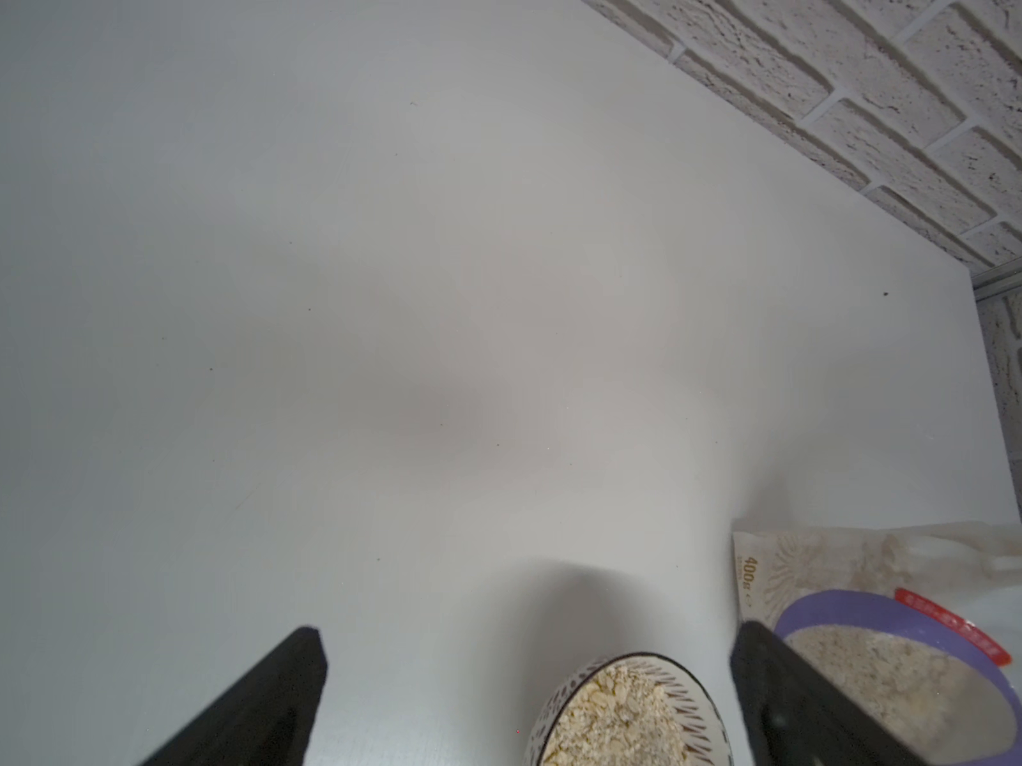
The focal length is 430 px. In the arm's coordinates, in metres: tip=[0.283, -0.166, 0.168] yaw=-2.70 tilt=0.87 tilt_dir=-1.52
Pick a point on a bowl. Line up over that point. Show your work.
Bowl: pixel (702, 732)
Going straight down, the gripper lands at: (415, 578)
Gap right in the picture ≈ 0.145 m
Gap up in the picture ≈ -0.072 m
Picture right, in the arm's axes = (cos(yaw), sin(yaw)) = (cos(-2.70), sin(-2.70)) = (-0.904, -0.427)
Picture up, in the arm's axes = (-sin(yaw), cos(yaw)) = (0.427, -0.904)
Move = gap right · picture right + gap up · picture up = 0.145 · (-0.904, -0.427) + (-0.072) · (0.427, -0.904) = (-0.162, 0.003) m
Target = tip + move = (0.283, -0.166) + (-0.162, 0.003) = (0.121, -0.163) m
Distance to move = √((-0.162)² + 0.003²) = 0.162 m
Lined up to begin with (within 0.02 m)? 0.162 ≥ 0.02, so no
